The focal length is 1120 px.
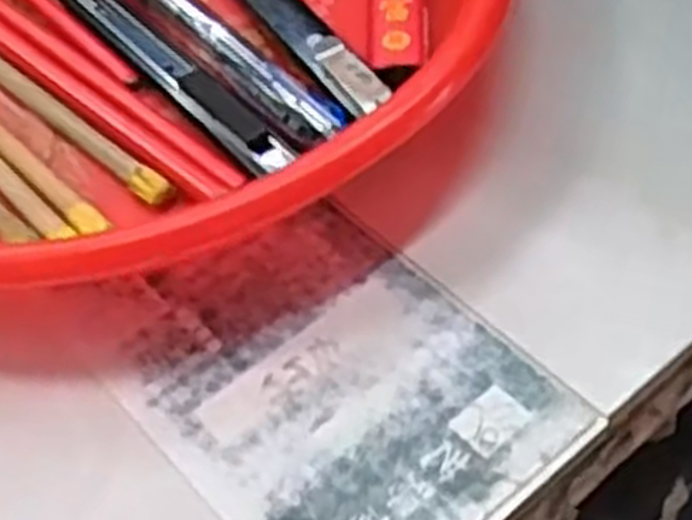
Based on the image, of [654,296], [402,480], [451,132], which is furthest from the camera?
[451,132]

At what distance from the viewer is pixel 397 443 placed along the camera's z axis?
0.260 m

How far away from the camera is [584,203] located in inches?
12.07

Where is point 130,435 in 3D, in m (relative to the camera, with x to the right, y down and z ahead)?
(-0.051, 0.041, 0.266)

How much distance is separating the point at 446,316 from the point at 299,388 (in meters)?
0.042

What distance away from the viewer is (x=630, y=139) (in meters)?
0.321

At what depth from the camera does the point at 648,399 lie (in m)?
0.271

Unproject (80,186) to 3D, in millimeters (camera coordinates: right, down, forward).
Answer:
(-74, -20, 310)

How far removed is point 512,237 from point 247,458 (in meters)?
0.093

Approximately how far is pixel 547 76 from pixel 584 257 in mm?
71

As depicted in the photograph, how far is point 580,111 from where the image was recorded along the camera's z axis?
329 millimetres

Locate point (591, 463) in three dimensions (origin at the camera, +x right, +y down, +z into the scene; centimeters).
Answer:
(5.7, 4.7, 26.5)

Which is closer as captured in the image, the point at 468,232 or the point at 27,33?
the point at 468,232

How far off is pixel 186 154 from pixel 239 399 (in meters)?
0.079

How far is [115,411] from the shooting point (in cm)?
27.0

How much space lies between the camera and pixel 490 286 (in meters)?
0.288

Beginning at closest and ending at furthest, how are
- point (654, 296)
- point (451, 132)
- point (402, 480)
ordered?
1. point (402, 480)
2. point (654, 296)
3. point (451, 132)

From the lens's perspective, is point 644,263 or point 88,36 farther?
point 88,36

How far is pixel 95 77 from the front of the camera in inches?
13.17

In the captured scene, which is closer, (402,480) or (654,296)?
(402,480)

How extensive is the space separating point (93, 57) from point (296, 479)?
154mm

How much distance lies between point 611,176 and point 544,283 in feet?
0.142

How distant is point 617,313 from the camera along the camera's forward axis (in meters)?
0.282
